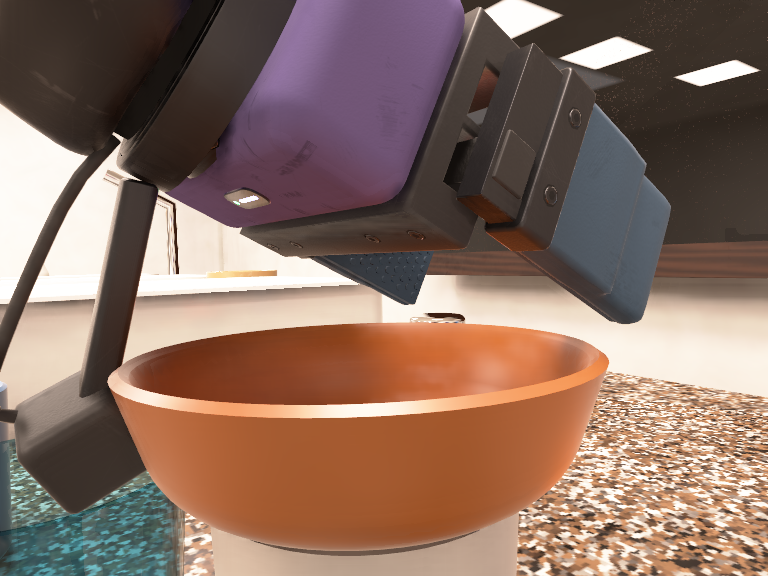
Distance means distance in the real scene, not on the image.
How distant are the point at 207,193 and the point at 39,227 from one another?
5.281 m

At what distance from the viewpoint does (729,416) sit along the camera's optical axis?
0.510 m

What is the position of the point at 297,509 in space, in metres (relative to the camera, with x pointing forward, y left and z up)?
(0.086, 0.014, -0.035)

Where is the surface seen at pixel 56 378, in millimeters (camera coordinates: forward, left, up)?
(488, 294, -81)

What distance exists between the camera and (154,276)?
4.816 ft

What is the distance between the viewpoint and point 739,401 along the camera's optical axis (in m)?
0.561

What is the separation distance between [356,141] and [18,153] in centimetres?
541.0

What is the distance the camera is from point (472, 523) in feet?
0.306

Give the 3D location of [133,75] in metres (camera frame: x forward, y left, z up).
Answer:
(0.105, 0.048, 0.041)

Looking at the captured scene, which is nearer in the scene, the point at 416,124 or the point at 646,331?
the point at 416,124

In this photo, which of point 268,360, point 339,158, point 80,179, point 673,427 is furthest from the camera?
point 673,427

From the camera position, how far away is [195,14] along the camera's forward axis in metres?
0.107

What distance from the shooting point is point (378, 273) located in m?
0.222

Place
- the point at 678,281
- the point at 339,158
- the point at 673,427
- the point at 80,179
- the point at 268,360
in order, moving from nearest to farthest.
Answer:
the point at 339,158 → the point at 80,179 → the point at 268,360 → the point at 673,427 → the point at 678,281

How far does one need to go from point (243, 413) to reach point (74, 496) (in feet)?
0.251

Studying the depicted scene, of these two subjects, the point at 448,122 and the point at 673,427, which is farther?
the point at 673,427

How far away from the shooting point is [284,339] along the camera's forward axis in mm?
181

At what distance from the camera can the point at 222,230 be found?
5470 millimetres

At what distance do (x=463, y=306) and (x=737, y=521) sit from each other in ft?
7.847

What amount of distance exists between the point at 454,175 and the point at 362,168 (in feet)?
0.082

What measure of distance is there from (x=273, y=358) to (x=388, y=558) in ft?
0.291

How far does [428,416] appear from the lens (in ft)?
0.265

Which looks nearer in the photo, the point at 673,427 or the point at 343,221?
the point at 343,221
